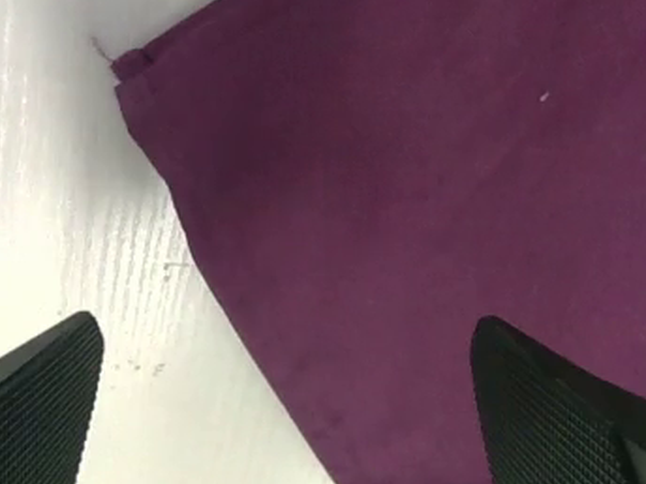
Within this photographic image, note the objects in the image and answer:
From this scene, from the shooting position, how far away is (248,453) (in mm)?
216

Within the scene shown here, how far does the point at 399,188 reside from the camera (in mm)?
183

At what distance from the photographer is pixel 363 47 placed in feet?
0.548

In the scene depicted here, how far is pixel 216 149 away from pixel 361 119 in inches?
1.38

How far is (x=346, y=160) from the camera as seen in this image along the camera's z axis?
7.01 inches

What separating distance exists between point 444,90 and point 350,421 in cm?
9.8

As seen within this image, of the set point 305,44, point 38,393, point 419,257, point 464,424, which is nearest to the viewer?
point 38,393

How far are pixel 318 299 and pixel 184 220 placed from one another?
41mm

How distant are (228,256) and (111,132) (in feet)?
0.138

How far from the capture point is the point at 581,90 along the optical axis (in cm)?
17.6

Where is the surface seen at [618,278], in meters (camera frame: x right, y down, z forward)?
(0.079, 0.010, 0.199)

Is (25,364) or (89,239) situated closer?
(25,364)

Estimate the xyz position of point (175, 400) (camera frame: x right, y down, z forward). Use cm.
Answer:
(-4.2, 4.5, 20.6)

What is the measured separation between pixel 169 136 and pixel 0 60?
1.64 inches

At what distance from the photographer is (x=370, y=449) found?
0.218 m

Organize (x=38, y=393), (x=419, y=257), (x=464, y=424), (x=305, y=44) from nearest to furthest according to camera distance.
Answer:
(x=38, y=393), (x=305, y=44), (x=419, y=257), (x=464, y=424)

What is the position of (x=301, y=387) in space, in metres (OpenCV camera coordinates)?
(-0.006, 0.041, 0.206)

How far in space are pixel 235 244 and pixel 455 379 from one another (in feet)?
0.246

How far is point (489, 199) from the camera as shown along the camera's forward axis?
0.611 ft

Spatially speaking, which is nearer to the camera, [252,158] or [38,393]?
[38,393]

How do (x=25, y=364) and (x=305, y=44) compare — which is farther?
(x=305, y=44)

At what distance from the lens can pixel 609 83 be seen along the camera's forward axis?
0.176 meters

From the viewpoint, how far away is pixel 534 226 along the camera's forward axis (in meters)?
0.190
